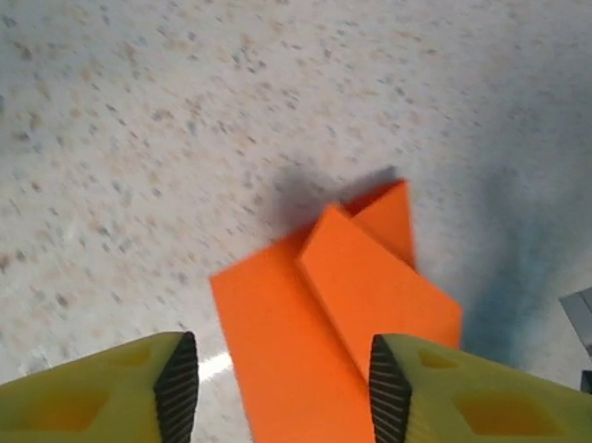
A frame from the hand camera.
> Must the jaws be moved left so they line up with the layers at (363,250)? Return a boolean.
False
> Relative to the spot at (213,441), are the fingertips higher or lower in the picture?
In the picture, the fingertips appear higher than the spot at (213,441).
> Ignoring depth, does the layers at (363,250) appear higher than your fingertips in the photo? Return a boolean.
True.
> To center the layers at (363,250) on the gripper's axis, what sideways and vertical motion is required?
Move the gripper 0.030 m right and 0.042 m down.
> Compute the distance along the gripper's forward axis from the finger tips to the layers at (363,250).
About 0.092 m along the axis.
